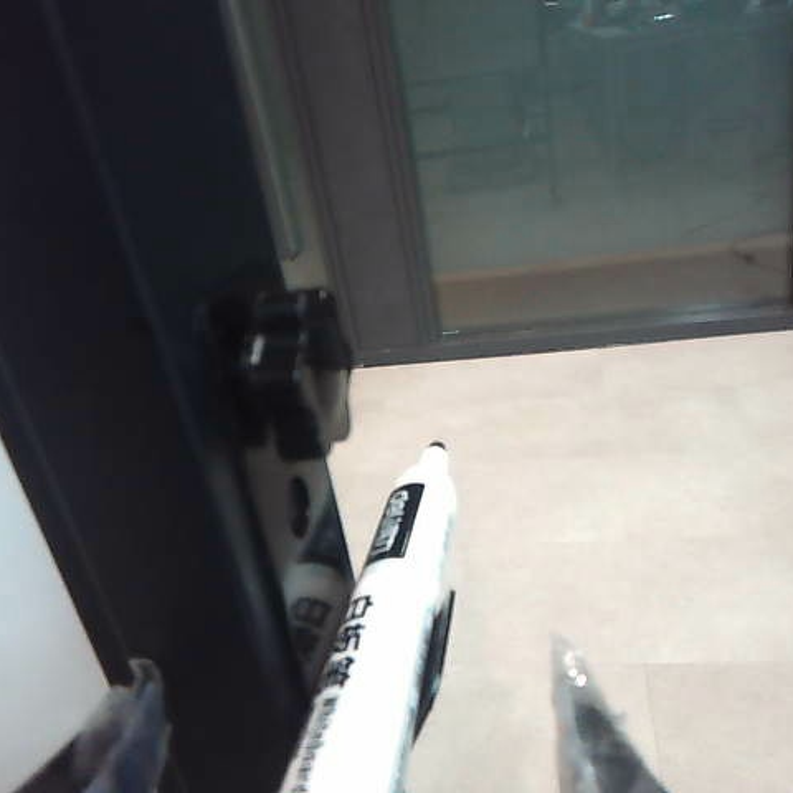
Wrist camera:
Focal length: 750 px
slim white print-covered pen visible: yes
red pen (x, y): no red pen in this image
